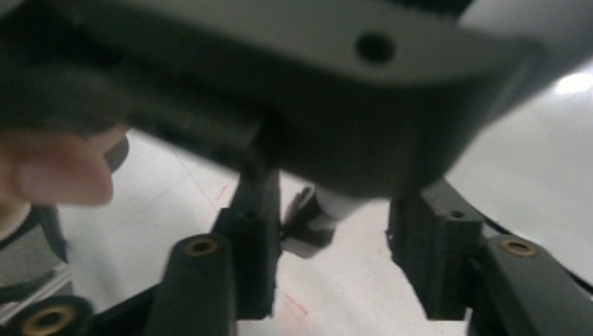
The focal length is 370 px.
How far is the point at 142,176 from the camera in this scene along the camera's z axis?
1.022ft

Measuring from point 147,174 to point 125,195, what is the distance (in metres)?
0.02

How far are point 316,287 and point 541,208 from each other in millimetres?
124

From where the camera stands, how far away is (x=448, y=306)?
0.292 ft

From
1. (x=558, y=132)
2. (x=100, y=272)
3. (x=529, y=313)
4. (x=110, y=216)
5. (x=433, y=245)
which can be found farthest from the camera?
(x=110, y=216)

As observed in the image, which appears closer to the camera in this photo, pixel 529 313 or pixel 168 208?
pixel 529 313

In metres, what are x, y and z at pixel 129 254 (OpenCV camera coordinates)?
(-0.117, 0.060, 0.259)

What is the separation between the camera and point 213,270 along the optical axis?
0.08 m

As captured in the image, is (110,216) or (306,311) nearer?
(306,311)

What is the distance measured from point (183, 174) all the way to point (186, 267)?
0.23m

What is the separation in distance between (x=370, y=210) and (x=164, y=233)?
146 mm

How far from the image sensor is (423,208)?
0.09 meters

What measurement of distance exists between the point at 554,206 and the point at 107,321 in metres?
0.20

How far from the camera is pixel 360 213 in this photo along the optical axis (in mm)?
215

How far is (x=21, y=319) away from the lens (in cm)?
6.9

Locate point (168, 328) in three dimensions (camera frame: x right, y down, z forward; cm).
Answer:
(-2.2, 2.7, 6.3)

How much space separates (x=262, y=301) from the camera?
9.1cm

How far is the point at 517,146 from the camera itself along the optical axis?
21.5 centimetres

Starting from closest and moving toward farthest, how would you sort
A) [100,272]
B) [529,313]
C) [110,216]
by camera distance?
[529,313]
[100,272]
[110,216]

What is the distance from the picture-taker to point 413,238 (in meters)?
0.10

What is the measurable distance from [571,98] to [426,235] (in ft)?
0.65

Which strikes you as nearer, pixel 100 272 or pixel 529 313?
pixel 529 313

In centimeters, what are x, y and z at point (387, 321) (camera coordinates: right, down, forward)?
(4.3, 7.3, 17.3)
